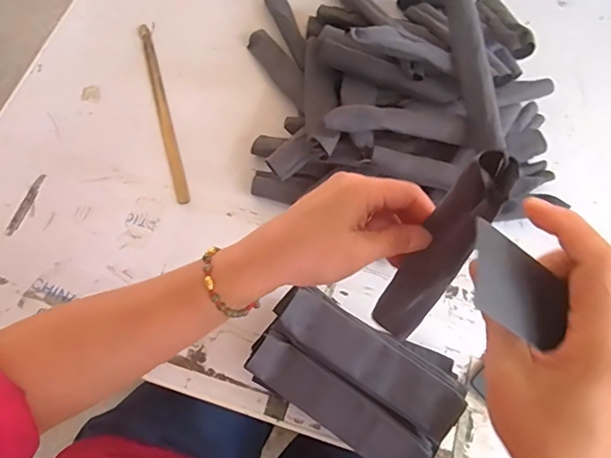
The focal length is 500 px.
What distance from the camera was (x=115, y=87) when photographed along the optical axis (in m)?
0.653

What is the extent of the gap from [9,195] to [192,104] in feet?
0.787

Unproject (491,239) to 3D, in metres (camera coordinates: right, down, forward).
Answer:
(0.085, 0.005, 0.229)

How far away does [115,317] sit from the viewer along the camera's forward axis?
340mm

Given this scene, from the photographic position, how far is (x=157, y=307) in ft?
1.108

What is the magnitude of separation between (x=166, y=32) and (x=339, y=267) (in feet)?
1.676

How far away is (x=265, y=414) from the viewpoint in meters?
0.515

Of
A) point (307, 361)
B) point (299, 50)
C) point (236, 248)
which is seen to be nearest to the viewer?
point (236, 248)

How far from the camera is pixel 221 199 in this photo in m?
0.590

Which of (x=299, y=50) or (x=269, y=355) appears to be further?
(x=299, y=50)

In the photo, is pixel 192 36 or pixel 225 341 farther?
pixel 192 36

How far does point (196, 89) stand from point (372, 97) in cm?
23.5

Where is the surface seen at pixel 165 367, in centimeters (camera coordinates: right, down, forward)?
(-14.5, 14.2, 51.6)

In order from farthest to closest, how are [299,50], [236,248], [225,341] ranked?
[299,50] > [225,341] > [236,248]

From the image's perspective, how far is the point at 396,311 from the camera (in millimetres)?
394

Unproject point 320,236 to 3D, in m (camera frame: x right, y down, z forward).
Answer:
(0.010, 0.005, 0.321)

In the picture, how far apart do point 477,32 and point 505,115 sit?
0.116m

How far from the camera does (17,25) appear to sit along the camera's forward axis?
1768 millimetres

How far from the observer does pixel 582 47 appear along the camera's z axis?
2.345 feet

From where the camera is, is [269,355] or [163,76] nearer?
[269,355]

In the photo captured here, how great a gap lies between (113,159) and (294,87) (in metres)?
0.244

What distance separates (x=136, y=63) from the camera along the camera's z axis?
2.184 feet

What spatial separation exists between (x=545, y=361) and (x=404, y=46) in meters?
0.393
